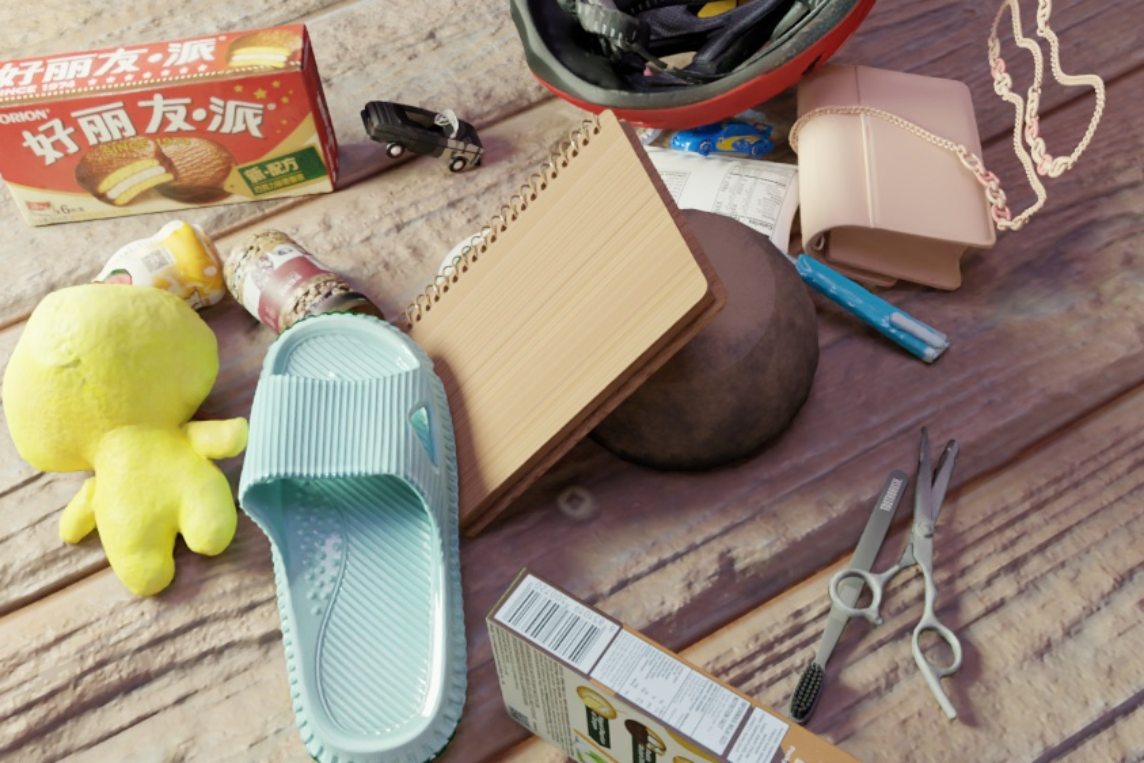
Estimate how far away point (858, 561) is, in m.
0.653
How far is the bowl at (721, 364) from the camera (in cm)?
73.5
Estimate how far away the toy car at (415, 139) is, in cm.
91.6
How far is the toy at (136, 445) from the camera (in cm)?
73.5
